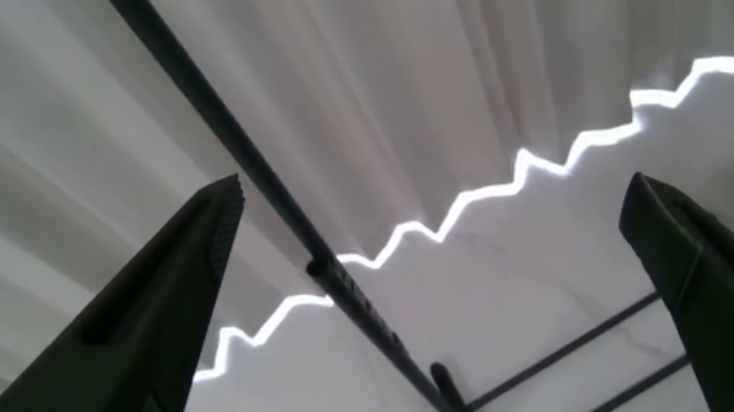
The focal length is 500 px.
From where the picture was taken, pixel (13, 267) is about 0.904 m away.
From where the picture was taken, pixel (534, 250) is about 1.243 m away.
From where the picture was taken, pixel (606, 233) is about 1.203 m away.
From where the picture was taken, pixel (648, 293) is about 1.077 m away.
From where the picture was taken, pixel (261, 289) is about 1.254 m away.
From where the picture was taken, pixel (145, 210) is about 0.930 m away.
